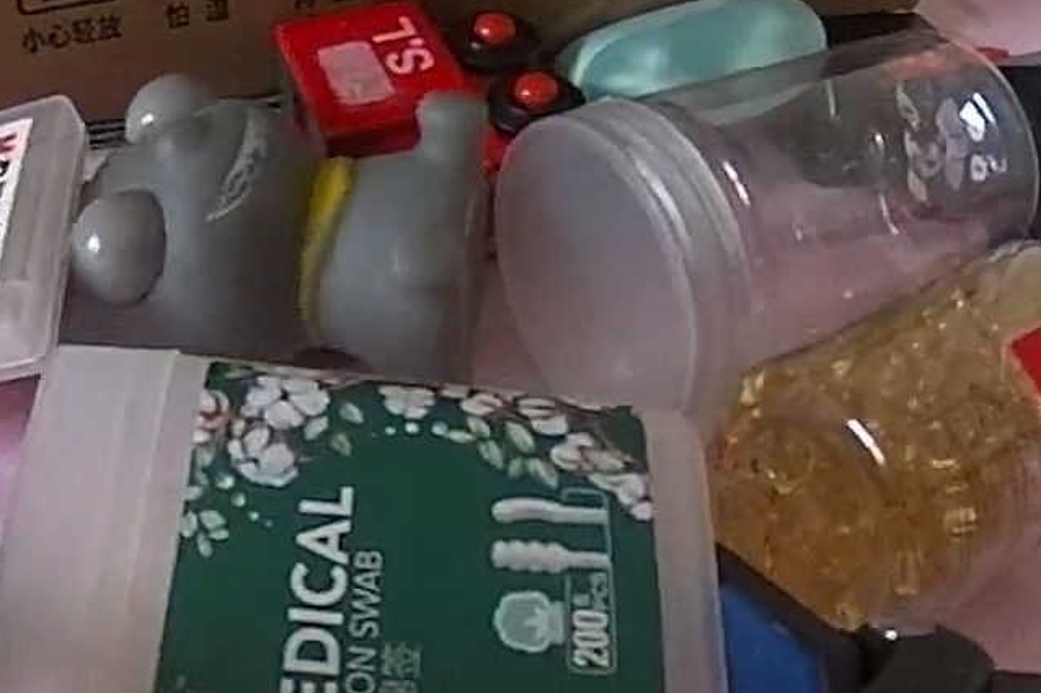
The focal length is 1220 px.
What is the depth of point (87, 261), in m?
0.178
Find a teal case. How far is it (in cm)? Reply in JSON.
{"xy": [681, 38], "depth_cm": 23.4}
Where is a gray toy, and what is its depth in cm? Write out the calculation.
Location: (292, 224)
Edge pixels: (79, 211), (482, 240)
Size in the image = sqrt((482 - 79)^2 + (240 - 211)^2) = 404 px
True size: about 6.0 cm
Depth = focal length * true size / size in the image = 1220 * 6.0 / 404 = 18.1 cm
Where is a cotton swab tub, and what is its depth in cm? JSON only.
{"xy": [354, 617], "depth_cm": 11.9}
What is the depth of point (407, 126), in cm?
21.4
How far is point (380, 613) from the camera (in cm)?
12.0
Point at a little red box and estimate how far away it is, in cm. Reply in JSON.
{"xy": [372, 69], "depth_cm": 22.1}
